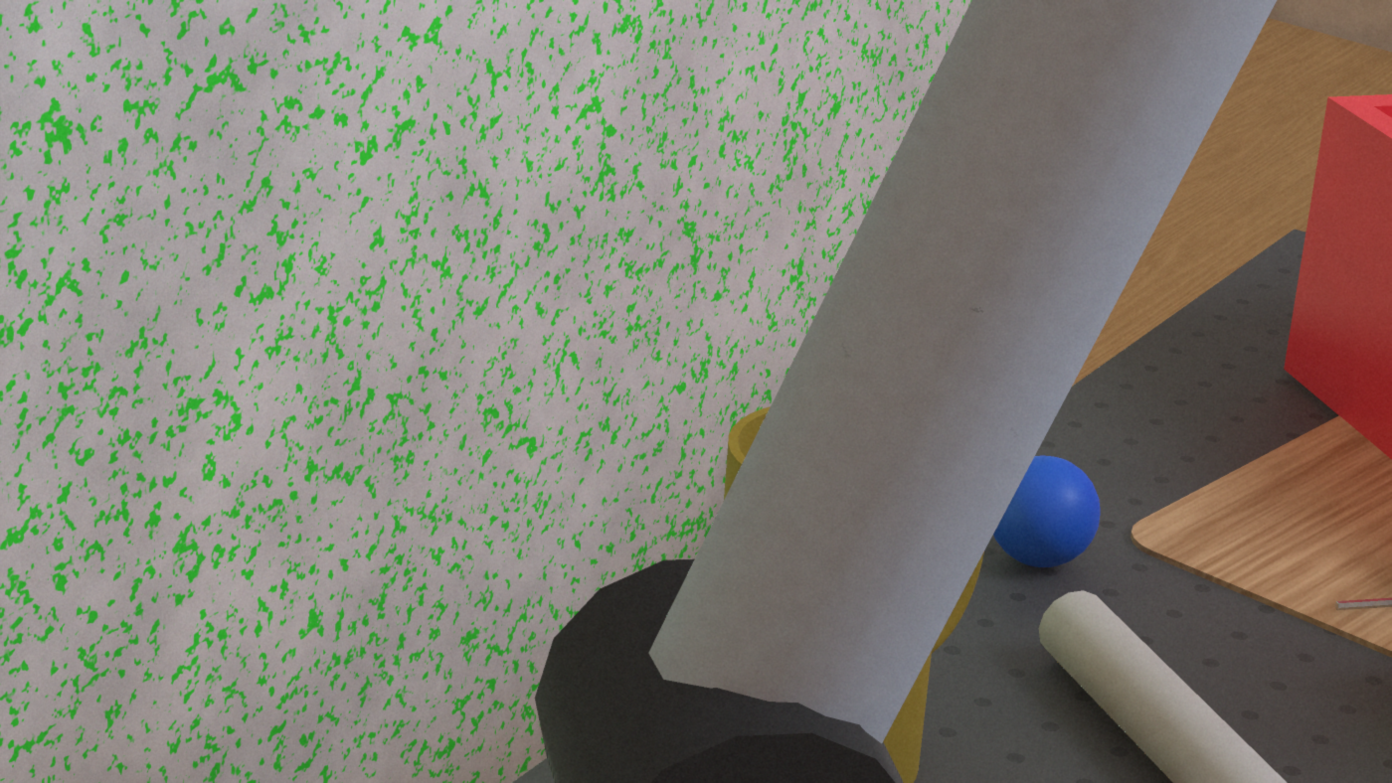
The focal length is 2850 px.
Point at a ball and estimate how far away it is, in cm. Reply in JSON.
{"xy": [1050, 515], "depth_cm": 99.7}
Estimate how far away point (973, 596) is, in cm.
99.7
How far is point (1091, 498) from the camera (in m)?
1.00
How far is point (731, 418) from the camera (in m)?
1.33
